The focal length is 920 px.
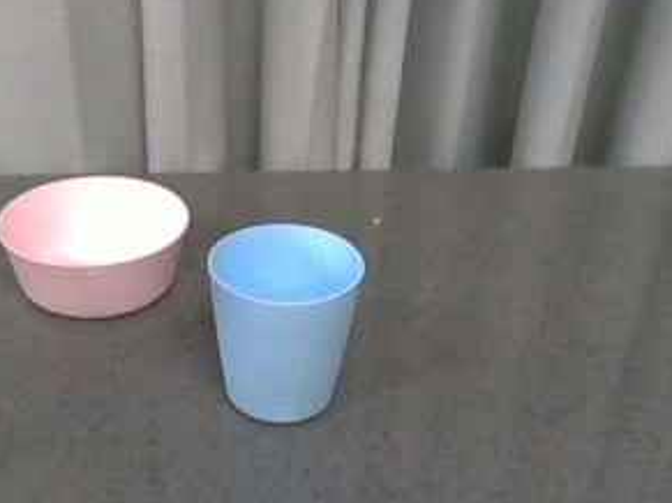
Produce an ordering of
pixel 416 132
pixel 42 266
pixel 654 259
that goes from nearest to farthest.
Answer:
pixel 42 266 < pixel 654 259 < pixel 416 132

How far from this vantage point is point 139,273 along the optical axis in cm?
53.6

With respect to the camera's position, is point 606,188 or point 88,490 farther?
point 606,188

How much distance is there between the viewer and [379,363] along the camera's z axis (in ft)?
1.74

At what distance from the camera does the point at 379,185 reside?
742 millimetres

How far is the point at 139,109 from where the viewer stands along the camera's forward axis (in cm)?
72.6

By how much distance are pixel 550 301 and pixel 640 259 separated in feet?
0.31

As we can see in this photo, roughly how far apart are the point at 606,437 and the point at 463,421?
7.2 centimetres

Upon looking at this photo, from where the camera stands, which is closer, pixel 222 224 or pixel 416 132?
pixel 222 224

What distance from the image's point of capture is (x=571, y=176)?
2.556 ft

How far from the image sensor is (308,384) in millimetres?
462

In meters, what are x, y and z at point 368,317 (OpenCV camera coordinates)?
(0.018, 0.041, 0.570)

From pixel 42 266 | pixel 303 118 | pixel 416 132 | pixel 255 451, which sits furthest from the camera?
pixel 416 132

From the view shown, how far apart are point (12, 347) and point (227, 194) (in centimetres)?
24.4

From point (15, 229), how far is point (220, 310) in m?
0.20

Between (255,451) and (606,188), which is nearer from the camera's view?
(255,451)

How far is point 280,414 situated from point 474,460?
98 millimetres

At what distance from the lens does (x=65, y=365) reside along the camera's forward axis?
50.2cm

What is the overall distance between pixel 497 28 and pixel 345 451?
414 millimetres

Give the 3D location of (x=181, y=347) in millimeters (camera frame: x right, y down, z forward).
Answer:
(-90, 56, 527)

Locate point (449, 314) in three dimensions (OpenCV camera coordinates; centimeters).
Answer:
(6.8, 4.0, 58.0)

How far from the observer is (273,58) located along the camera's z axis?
0.71m

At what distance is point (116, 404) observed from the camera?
47.4 cm
